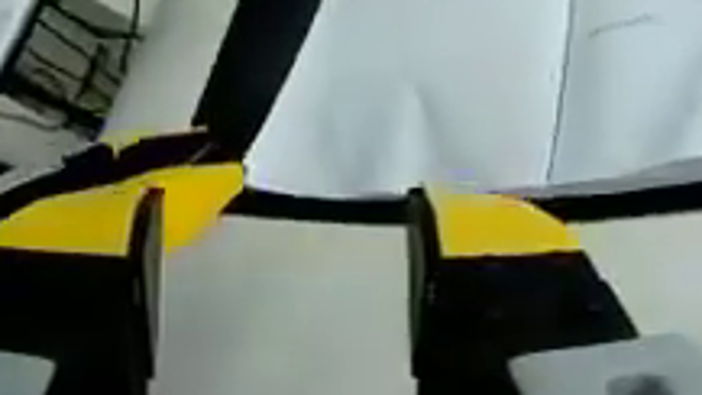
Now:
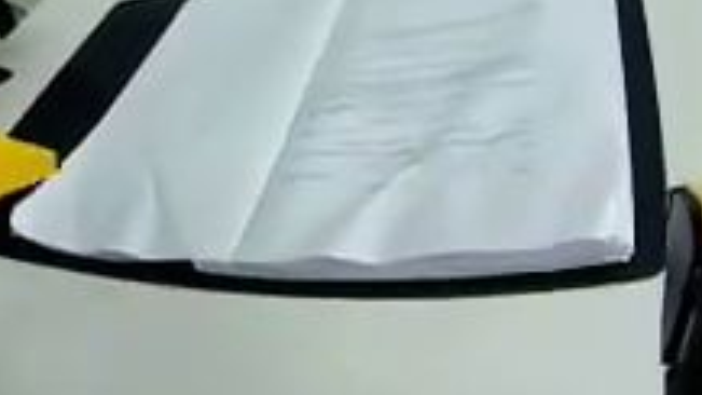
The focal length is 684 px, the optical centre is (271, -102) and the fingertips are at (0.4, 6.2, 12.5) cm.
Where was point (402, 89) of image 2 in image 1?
out of view
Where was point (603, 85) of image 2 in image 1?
out of view
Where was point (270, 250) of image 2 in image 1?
[601, 156]
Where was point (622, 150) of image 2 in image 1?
out of view
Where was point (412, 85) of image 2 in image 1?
out of view
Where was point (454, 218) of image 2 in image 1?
out of view
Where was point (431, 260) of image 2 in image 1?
out of view
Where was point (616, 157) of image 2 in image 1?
out of view
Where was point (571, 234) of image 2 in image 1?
out of view
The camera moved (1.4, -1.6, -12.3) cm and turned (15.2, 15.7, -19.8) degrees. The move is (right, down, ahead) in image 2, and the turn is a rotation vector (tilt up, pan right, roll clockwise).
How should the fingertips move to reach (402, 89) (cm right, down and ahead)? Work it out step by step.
Same point in image 1: out of view, so can't triangulate
Depth by eye ≈ 36.1 cm
Right of the camera ≈ 7.2 cm
Down from the camera ≈ 10.5 cm
Offset = (right, down, depth) - fingertips = (7.2, 10.5, 36.1) - (0.4, 6.2, 12.5) = (6.8, 4.3, 23.6) cm
Between the fingers? no
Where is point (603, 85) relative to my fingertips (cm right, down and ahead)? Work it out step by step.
Same point in image 1: out of view, so can't triangulate
Depth by eye ≈ 29.0 cm
Right of the camera ≈ 15.8 cm
Down from the camera ≈ 8.9 cm
Offset = (right, down, depth) - fingertips = (15.8, 8.9, 29.0) - (0.4, 6.2, 12.5) = (15.4, 2.7, 16.5) cm
Between the fingers? no
